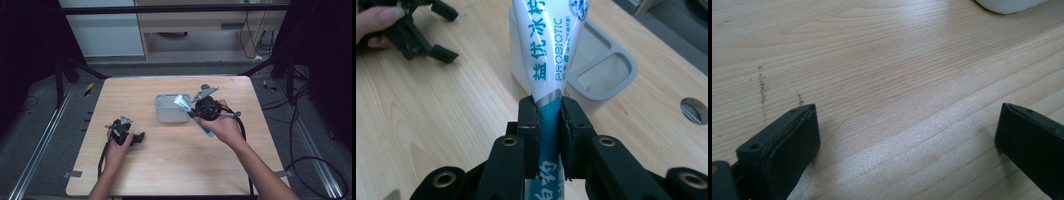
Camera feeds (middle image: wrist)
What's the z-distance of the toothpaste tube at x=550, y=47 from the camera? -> approx. 8.7 centimeters
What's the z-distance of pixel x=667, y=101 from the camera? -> approx. 31.6 centimeters
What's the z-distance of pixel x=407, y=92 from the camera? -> approx. 27.6 centimeters
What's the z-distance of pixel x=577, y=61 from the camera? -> approx. 26.2 centimeters
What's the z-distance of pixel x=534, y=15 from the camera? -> approx. 8.6 centimeters
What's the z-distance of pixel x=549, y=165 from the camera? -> approx. 9.3 centimeters
